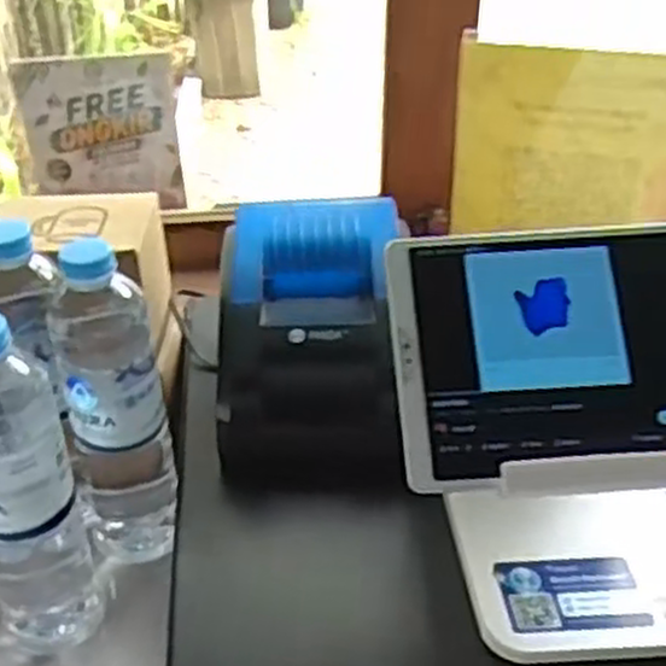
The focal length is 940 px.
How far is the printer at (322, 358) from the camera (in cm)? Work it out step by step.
Opposite edges: (316, 199), (311, 485)
Real size ≈ 18.4 cm
Apparent size = √((316 − 311)² + (485 − 199)²) = 286 px
Depth = focal length × real size ÷ apparent size = 940 × 18.4 ÷ 286 = 60.5 cm
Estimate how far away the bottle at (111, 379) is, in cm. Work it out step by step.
Opposite edges: (81, 238), (145, 562)
Real size ≈ 21.9 cm
Apparent size = √((145 − 81)² + (562 − 238)²) = 330 px
Depth = focal length × real size ÷ apparent size = 940 × 21.9 ÷ 330 = 62.4 cm
